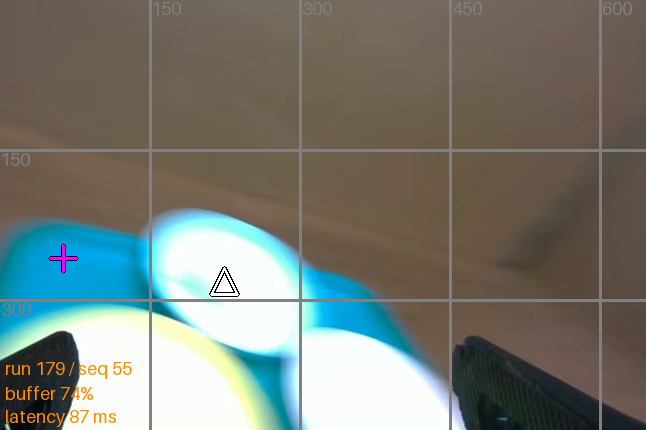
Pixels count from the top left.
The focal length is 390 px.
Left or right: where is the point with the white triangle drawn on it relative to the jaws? left
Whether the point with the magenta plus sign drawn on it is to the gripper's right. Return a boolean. false
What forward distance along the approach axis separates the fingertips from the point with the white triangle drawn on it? ~26.6 cm
